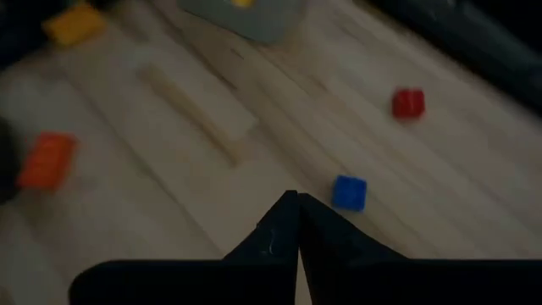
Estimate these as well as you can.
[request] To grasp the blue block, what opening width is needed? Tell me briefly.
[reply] It measures about 3.6 centimetres.
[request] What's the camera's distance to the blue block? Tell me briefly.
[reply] 29.2 centimetres from the camera.
